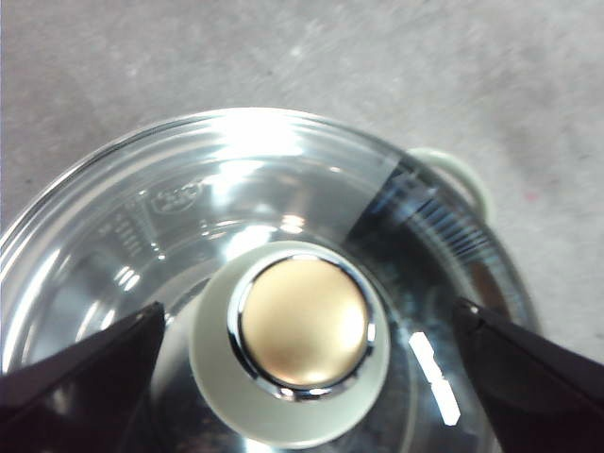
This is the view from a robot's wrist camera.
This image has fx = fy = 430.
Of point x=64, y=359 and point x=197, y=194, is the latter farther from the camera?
yes
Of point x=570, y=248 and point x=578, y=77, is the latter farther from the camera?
yes
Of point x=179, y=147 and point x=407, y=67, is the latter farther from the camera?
yes
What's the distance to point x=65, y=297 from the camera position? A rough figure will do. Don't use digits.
one hundred ninety-five millimetres
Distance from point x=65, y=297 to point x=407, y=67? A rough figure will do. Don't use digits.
three hundred eighty-nine millimetres
